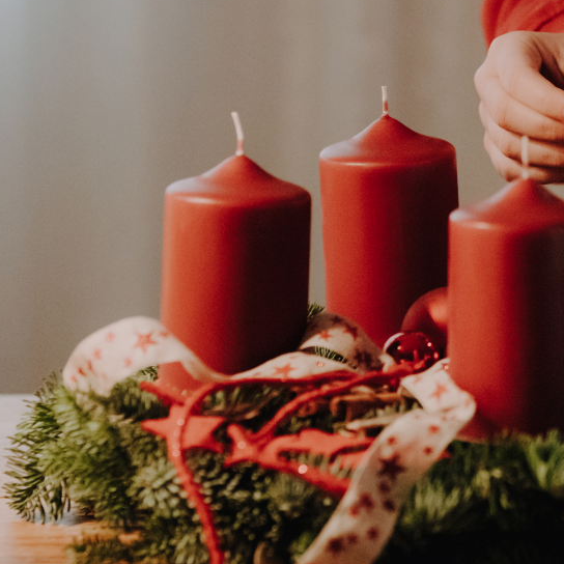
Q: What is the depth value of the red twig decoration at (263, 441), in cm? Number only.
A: 67.3
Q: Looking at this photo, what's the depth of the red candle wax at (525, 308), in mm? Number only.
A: 677
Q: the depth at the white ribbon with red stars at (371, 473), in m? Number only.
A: 0.636
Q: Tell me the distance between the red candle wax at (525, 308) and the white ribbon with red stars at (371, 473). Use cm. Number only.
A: 9.2
